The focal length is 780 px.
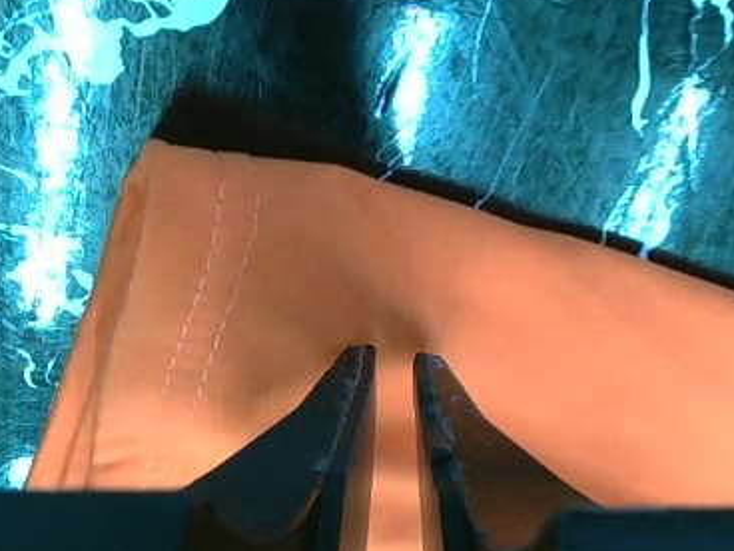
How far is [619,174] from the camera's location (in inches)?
5.98

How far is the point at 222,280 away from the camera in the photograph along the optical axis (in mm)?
145

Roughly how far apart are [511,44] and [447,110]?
0.016 meters

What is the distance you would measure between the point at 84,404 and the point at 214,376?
2.7 cm

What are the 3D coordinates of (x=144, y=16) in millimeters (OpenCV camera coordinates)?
(-36, -42, 127)

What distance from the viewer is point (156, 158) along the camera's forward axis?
0.134m

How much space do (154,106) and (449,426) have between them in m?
0.074

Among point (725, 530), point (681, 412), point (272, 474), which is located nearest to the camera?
point (725, 530)

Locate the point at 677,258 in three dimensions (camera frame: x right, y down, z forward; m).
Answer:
(0.067, -0.004, 0.164)

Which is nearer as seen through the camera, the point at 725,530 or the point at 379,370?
the point at 725,530

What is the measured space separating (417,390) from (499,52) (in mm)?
63

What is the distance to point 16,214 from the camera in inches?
5.58

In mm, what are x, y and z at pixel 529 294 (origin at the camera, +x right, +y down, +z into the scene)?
(33, 4, 158)

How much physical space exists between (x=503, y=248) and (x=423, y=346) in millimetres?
26

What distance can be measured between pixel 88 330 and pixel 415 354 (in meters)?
0.064

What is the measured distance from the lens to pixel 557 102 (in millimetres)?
143

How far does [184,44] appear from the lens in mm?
130

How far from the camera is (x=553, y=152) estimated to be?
0.148 m

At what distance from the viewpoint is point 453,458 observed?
96 mm

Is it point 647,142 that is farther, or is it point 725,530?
point 647,142

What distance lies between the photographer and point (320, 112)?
13.9 centimetres

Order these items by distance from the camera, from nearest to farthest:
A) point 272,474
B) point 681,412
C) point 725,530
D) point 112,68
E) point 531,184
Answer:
point 725,530
point 272,474
point 112,68
point 531,184
point 681,412
